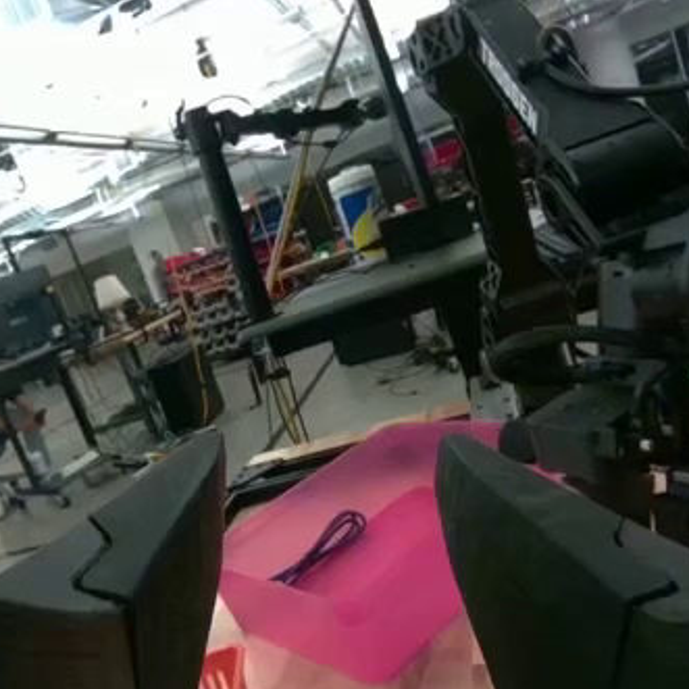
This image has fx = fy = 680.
**The white label at (500, 71): which way does the pink bin at (371, 606) have to move to get there, right or left?
A) left
B) right**
B

**From what you can see on screen, is the white label at (500, 71) up or down from the pink bin at (371, 606)?
A) up
B) down**
A

